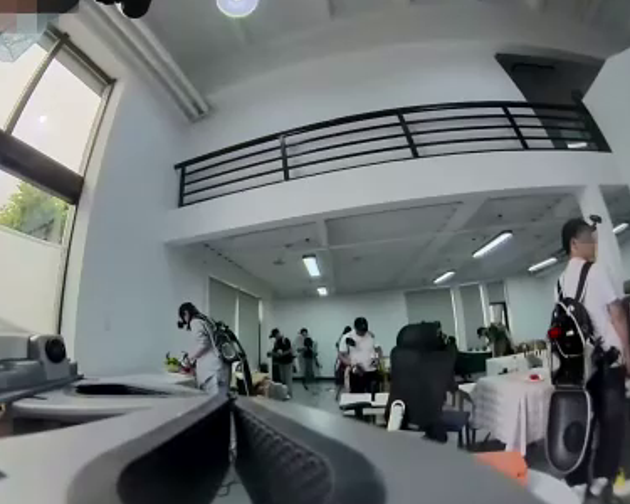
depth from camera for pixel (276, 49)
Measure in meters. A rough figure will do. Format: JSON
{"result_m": 3.6}

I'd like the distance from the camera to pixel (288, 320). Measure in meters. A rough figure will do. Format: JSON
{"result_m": 5.9}

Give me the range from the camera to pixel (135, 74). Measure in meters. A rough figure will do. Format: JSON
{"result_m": 2.5}

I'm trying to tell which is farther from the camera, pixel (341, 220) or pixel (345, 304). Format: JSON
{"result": "pixel (345, 304)"}

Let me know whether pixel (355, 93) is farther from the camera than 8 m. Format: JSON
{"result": false}

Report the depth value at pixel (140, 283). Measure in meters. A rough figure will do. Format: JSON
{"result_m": 2.3}

